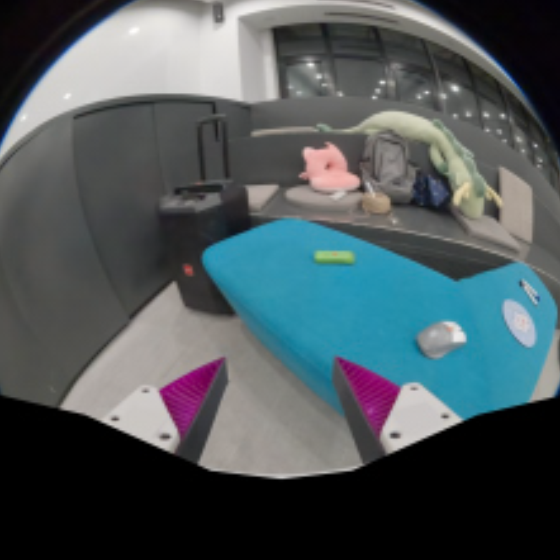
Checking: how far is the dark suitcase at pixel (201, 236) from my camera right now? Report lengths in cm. 77.3 cm.
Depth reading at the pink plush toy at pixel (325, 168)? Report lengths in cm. Close to 118.3 cm.
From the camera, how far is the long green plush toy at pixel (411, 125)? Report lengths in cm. About 91.7 cm.
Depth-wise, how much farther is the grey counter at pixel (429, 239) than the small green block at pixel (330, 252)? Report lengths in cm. My estimate is 13.6 cm.
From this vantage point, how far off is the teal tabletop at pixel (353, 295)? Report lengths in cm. 49.3 cm or so.
